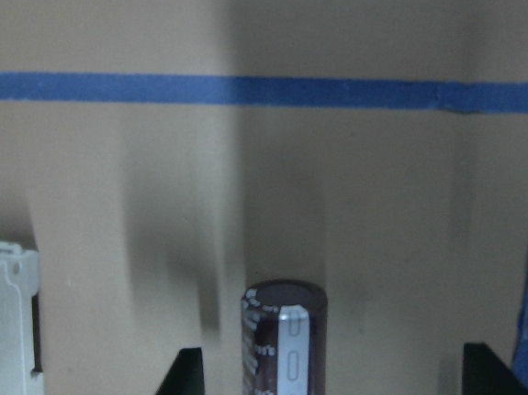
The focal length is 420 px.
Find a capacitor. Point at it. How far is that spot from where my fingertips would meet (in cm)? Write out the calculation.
Where the fingertips would meet: at (329, 355), depth: about 16.0 cm
Capacitor: at (285, 311), depth: about 13.7 cm
Forward = object depth - fingertip depth = 13.7 - 16.0 = -2.3 cm
Right of the fingertips: about -1.6 cm
Down from the fingertips: about -2.3 cm
Distance = sqrt(forward^2 + right^2 + down^2) = sqrt((-2.3)^2 + (-1.6)^2 + (-2.3)^2) = 3.6 cm
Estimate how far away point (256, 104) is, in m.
0.149
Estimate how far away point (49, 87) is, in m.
0.150
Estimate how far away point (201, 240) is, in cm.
16.1
